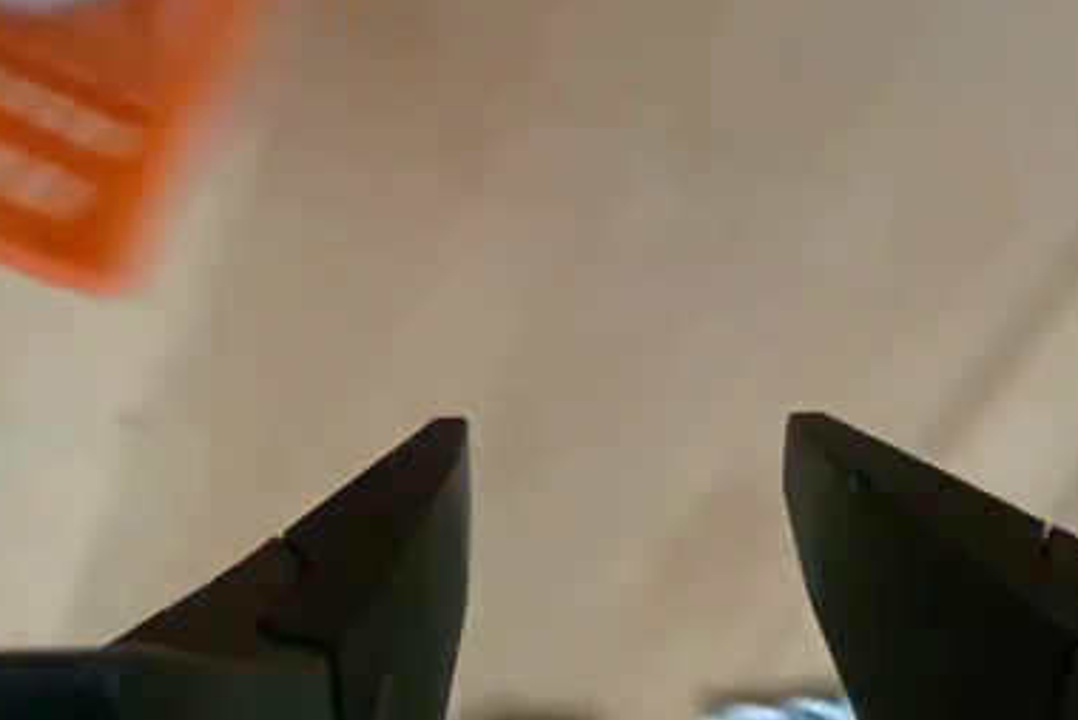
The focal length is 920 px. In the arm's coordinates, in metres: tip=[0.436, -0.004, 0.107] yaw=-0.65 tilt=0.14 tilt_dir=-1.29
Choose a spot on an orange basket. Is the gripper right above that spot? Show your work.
Orange basket: pixel (1, 135)
Spot straight below the gripper: (530, 174)
Error right in the picture ~ -0.095 m
Error up in the picture ~ 0.021 m
Picture right, in the arm's axes = (cos(yaw), sin(yaw)) = (cos(-0.65), sin(-0.65)) = (0.796, -0.605)
Picture up, in the arm's axes = (-sin(yaw), cos(yaw)) = (0.605, 0.796)
Move = error right * picture right + error up * picture up = -0.095 * (0.796, -0.605) + 0.021 * (0.605, 0.796) = (-0.063, 0.074) m
Target = tip + move = (0.436, -0.004) + (-0.063, 0.074) = (0.373, 0.070) m
Distance to move = sqrt((-0.063)**2 + 0.074**2) = 0.097 m
Lined up (within 0.02 m)? 0.097 >= 0.02, so no
